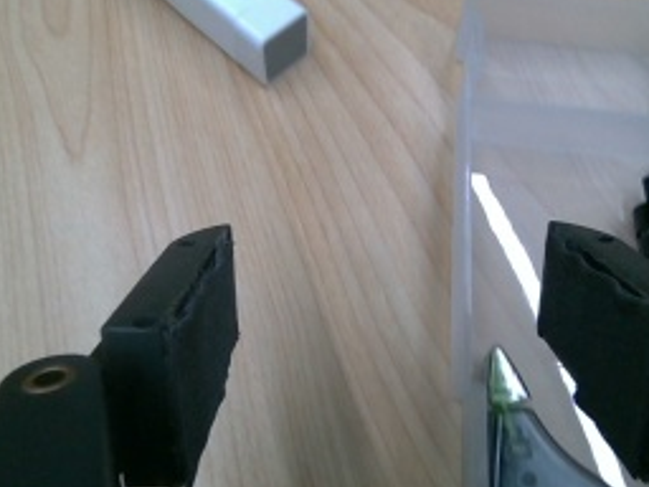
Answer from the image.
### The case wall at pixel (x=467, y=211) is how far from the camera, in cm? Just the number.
15.0

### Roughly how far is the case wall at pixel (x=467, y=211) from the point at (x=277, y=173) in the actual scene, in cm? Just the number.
5.4

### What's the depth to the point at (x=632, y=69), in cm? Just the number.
17.1

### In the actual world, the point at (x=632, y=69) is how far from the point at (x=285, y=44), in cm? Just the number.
11.1

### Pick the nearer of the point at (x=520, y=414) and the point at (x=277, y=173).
point at (x=520, y=414)

